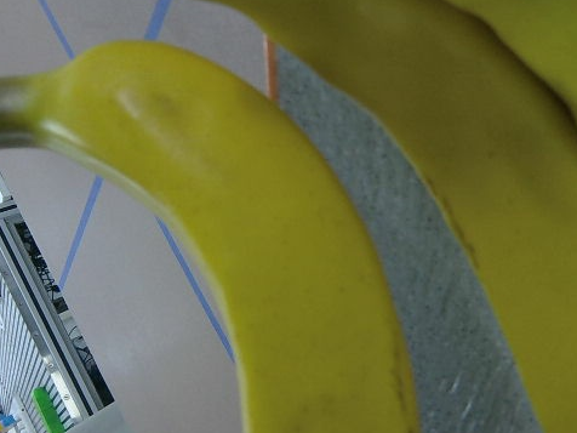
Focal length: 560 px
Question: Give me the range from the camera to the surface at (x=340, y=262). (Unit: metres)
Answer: 0.11 m

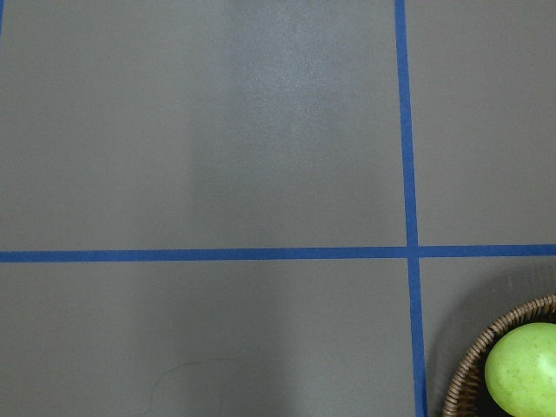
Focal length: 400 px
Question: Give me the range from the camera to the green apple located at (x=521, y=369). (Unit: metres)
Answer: 0.29 m

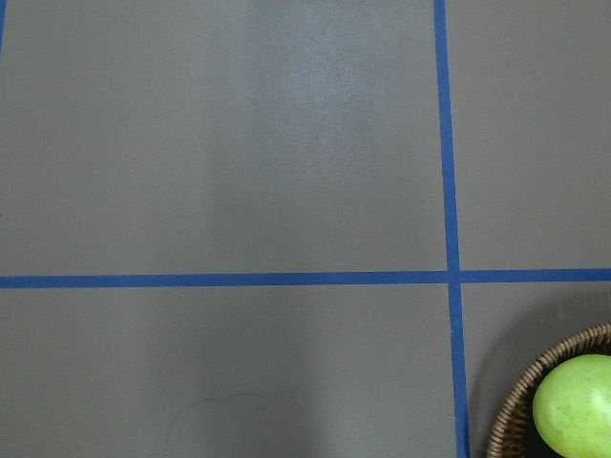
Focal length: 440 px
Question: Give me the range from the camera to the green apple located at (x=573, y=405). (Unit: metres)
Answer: 0.29 m

